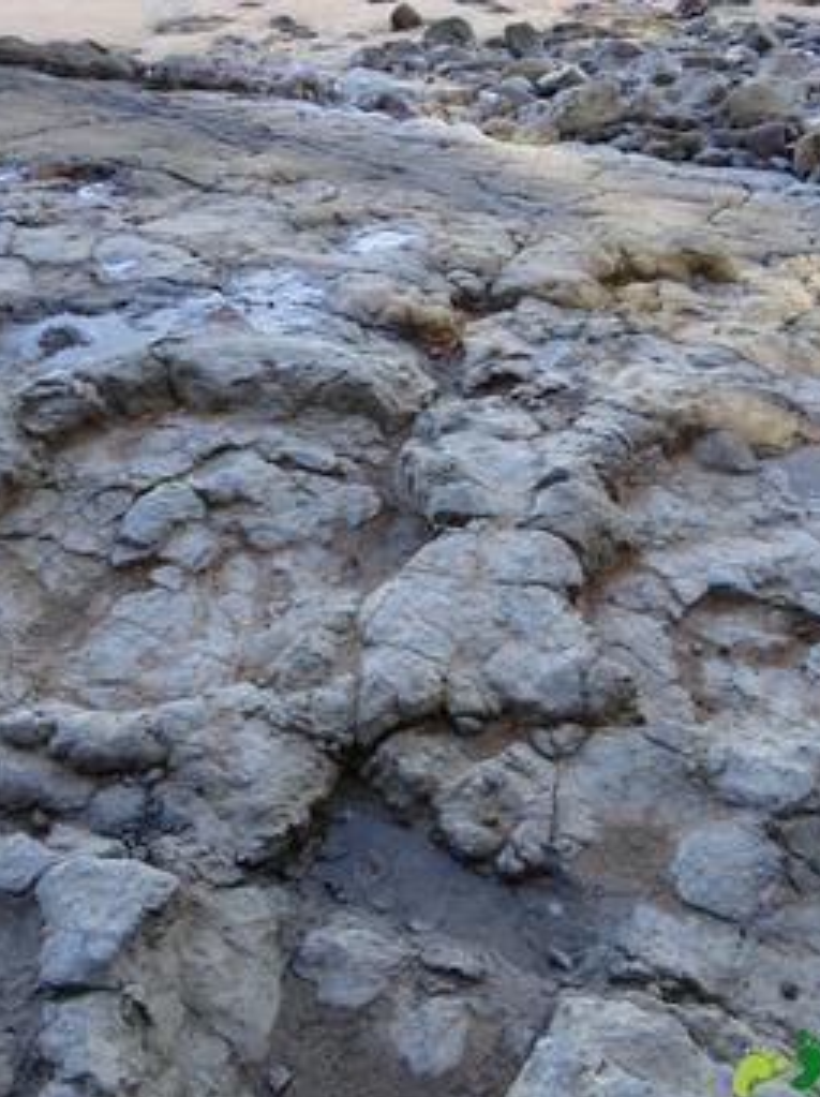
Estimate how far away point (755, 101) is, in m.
5.527
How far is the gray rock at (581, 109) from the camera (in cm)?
574.2
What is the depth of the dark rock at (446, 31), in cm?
843.0
